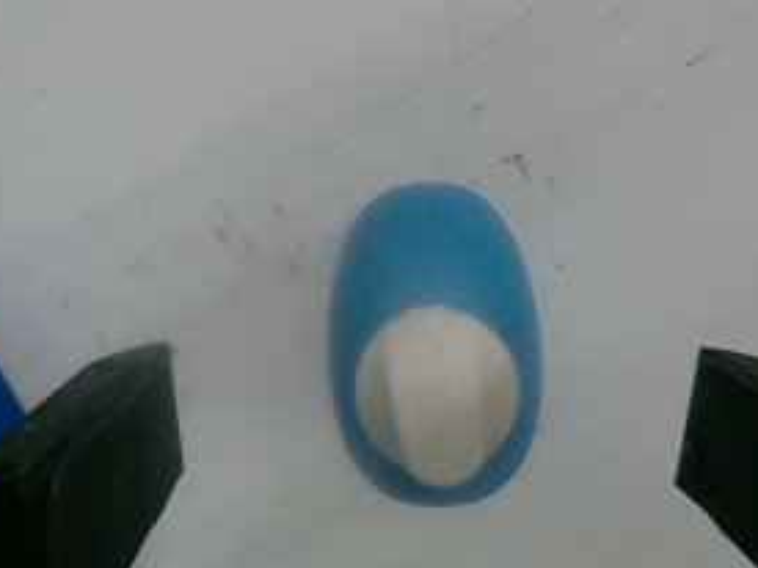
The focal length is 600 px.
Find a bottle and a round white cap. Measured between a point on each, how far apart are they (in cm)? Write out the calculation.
Bottle: pixel (434, 277), depth ≈ 13.5 cm
Round white cap: pixel (436, 395), depth ≈ 11.1 cm
Gap across the image ≈ 2.4 cm
Depth gap = 13.5 − 11.1 = 2.4 cm
Straight-line distance = √(gap across the image² + depth gap²) = √(2.4² + 2.4²) = 3.4 cm
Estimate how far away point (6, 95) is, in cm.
31.9
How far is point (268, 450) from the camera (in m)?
0.317
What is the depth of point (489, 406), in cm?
11.2
